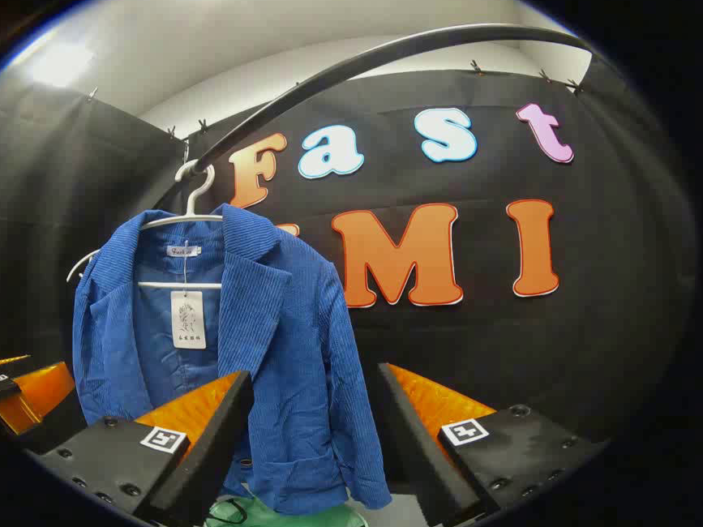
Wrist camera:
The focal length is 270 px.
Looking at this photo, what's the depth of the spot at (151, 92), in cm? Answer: The depth is 141.2 cm.
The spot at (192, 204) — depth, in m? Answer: Its depth is about 0.308 m.
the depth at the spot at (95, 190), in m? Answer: Somewhere near 0.647 m.
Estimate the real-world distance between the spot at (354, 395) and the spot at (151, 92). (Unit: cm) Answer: My estimate is 302.9 cm.
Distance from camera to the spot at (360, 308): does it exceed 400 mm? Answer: Yep
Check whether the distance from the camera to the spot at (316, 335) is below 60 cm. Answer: Yep
